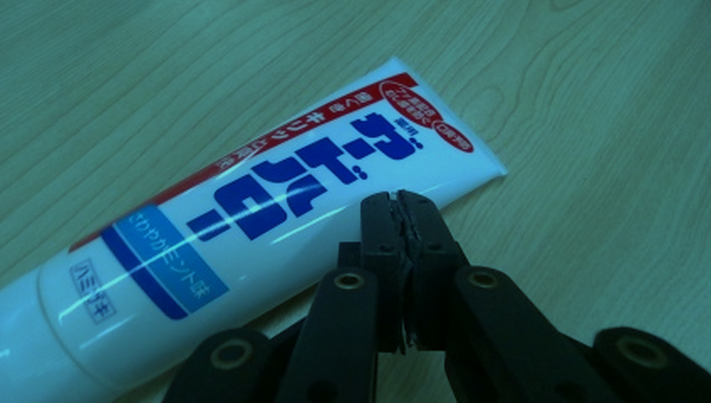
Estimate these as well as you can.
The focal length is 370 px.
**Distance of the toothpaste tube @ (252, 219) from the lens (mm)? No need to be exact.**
107

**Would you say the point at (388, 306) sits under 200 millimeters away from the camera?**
Yes

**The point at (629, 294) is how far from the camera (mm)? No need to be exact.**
114

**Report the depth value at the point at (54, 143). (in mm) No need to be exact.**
139

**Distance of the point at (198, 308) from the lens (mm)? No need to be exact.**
101

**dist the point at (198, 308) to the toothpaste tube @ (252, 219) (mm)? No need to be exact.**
29

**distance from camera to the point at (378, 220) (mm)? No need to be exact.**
86

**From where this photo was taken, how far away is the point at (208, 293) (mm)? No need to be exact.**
102

